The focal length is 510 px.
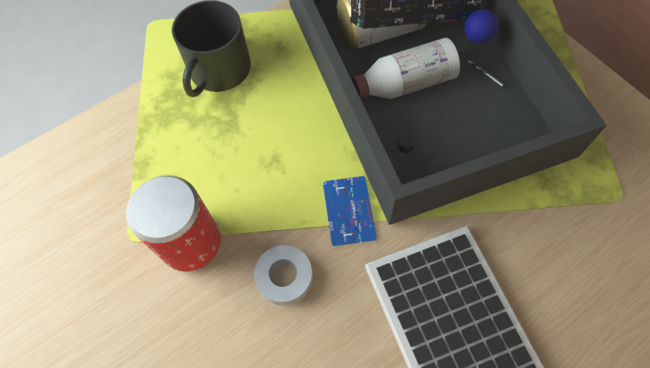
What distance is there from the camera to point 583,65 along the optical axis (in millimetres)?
704

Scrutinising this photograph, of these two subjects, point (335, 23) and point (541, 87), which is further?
point (335, 23)

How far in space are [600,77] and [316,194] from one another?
1.394ft

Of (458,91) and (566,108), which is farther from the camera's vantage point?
(458,91)

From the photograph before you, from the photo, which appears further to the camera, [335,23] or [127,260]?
[335,23]

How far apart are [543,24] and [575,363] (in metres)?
0.47

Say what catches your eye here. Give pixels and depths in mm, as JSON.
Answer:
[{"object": "card", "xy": [349, 211], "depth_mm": 616}, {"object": "bottle", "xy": [409, 70], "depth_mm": 640}]

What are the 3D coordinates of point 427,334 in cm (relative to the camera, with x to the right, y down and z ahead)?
(10.9, 16.0, 53.7)

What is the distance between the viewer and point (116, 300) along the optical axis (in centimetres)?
58.0

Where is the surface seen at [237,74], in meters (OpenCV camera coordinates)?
(-0.119, -0.148, 0.686)

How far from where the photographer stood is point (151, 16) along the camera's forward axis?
1570 mm

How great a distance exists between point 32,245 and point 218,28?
369mm

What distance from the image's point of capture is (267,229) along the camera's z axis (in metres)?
0.61

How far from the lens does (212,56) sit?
63.5 cm

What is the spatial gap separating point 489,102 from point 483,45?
0.10 metres

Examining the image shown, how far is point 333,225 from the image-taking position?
609 millimetres

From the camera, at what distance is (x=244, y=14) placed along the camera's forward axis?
2.491 ft

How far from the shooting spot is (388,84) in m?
0.64
